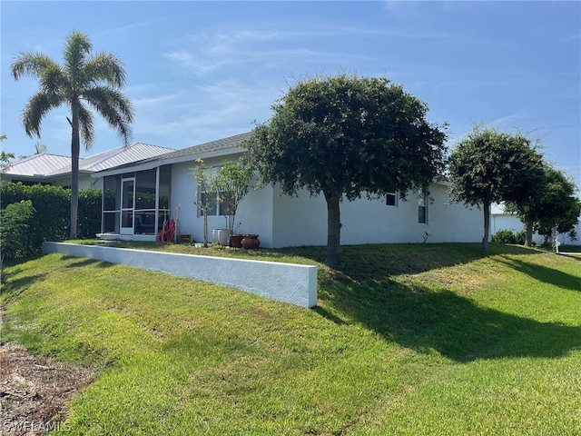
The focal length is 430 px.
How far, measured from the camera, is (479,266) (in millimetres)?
12602

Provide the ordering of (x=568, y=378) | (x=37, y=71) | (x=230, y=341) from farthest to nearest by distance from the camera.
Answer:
1. (x=37, y=71)
2. (x=230, y=341)
3. (x=568, y=378)

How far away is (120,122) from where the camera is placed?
56.8ft

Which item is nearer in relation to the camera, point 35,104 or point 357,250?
point 357,250

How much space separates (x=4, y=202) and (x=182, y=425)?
14688 mm

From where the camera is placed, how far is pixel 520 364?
5.16m

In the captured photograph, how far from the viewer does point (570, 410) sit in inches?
151

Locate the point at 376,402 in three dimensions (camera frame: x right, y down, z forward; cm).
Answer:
(83, 180, 414)

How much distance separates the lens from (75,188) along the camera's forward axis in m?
16.0

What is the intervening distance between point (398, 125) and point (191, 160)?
7.57 meters

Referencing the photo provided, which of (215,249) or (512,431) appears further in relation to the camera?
(215,249)

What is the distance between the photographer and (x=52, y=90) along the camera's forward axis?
51.4 feet

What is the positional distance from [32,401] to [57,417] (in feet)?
1.91

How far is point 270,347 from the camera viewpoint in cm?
536

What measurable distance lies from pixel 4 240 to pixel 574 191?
23.4 meters

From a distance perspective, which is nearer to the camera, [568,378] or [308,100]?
[568,378]

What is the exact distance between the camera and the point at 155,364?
493cm

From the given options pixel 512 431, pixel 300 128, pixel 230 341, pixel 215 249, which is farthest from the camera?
pixel 215 249

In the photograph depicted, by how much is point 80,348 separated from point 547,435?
5412 millimetres

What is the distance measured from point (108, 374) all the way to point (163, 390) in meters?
0.92

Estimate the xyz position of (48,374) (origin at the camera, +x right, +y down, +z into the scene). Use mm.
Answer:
(-2869, 1857, 5047)

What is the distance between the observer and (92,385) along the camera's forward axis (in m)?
4.58

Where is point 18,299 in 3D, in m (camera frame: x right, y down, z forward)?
(-6.06, 1.81, 9.48)
